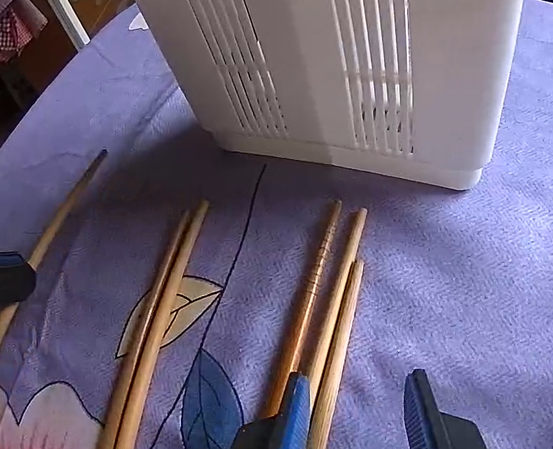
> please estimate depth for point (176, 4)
It's 14.2 centimetres away.
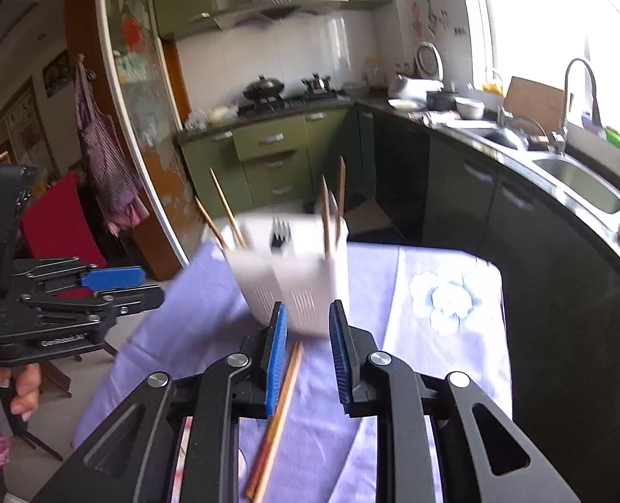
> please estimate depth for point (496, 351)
It's 27.7 centimetres away.
